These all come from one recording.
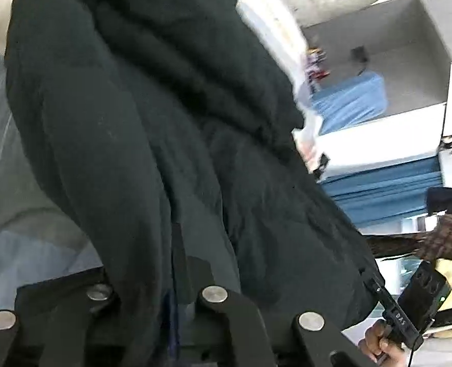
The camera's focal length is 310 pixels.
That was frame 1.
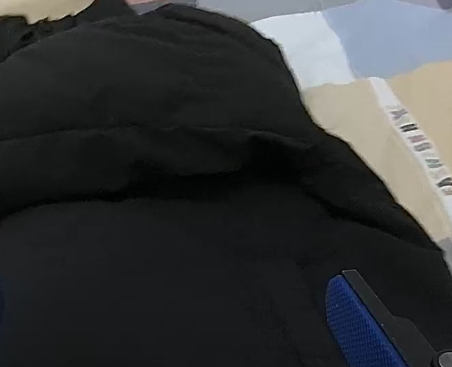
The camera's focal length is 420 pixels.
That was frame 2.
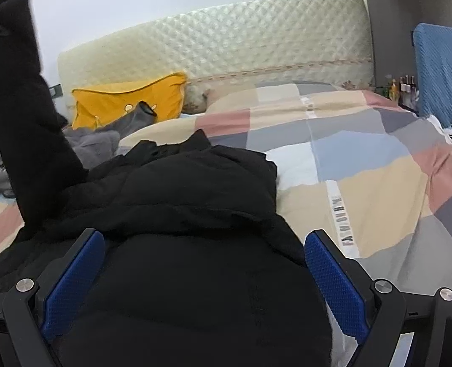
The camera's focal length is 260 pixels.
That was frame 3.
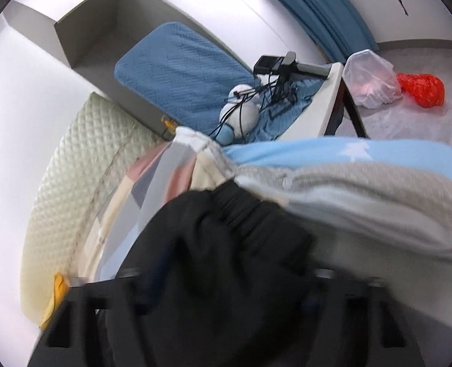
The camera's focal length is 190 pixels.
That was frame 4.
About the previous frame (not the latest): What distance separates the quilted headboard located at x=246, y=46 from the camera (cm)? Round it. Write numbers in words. One hundred eight centimetres
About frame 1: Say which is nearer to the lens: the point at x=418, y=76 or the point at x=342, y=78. The point at x=418, y=76
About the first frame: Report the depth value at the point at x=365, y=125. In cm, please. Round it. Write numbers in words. One hundred sixty centimetres
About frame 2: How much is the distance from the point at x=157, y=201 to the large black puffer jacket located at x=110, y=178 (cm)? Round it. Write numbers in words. Three centimetres
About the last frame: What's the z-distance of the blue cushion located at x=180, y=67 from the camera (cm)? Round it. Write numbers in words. Fifty-five centimetres
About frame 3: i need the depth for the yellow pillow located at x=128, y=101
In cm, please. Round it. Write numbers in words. One hundred eleven centimetres
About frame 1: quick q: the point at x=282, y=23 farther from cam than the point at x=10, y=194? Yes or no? Yes
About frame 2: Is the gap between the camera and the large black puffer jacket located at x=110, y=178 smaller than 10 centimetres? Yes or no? No
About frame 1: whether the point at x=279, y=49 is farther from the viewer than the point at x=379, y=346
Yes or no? Yes
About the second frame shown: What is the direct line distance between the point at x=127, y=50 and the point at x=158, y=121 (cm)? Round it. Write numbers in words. Seven centimetres
